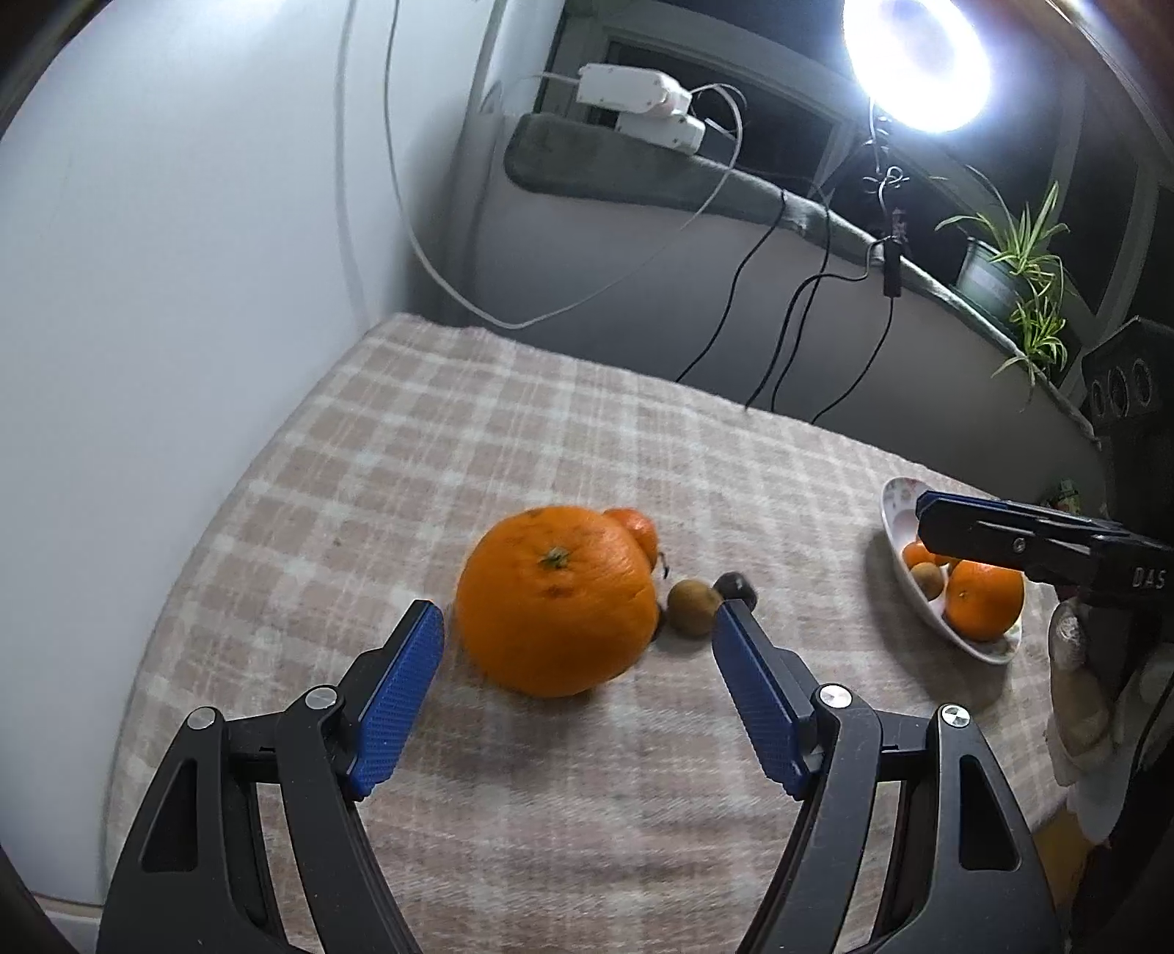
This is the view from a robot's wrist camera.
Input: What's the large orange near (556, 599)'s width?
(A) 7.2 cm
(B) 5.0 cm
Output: (A) 7.2 cm
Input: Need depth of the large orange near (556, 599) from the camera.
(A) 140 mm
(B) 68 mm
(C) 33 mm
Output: (A) 140 mm
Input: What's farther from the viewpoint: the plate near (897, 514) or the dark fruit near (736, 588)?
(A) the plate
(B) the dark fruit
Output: (A) the plate
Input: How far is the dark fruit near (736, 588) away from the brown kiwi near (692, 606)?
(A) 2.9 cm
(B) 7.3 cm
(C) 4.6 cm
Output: (A) 2.9 cm
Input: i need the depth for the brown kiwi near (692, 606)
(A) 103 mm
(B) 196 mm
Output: (B) 196 mm
